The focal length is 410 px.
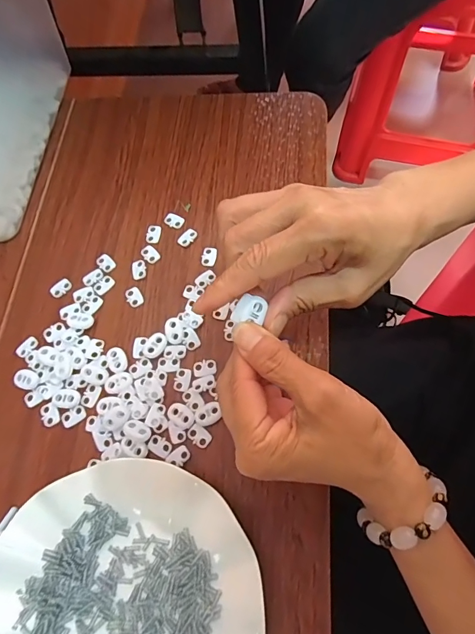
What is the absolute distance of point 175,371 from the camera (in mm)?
341

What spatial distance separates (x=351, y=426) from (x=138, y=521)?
0.605 feet

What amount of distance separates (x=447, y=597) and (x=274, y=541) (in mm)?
111

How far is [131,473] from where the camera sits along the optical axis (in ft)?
0.977

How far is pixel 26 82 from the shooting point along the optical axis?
18.67 inches

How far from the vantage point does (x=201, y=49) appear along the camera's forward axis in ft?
1.691

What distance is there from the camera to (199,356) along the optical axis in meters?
0.343

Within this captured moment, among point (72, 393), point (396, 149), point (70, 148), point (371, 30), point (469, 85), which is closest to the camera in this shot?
point (72, 393)

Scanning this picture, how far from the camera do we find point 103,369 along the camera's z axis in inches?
13.70

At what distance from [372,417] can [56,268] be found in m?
0.317

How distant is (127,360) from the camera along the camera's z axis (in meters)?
0.350

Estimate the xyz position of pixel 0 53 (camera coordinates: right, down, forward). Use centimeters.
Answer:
(-26.8, -30.1, 47.6)

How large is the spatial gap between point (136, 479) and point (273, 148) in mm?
330

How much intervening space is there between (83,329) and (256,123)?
0.275m

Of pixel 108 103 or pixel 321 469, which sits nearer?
pixel 321 469

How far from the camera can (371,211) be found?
0.734ft

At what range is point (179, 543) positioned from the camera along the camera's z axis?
290mm

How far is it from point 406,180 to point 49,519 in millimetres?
335

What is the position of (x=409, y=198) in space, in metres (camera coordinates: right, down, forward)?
(0.109, -0.075, 0.246)

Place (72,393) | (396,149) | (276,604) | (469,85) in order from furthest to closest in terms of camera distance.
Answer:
(469,85) > (396,149) > (72,393) > (276,604)

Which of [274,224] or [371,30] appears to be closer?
[274,224]

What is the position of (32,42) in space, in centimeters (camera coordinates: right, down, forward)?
(-23.5, -31.8, 47.9)

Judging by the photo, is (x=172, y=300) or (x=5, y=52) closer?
(x=172, y=300)
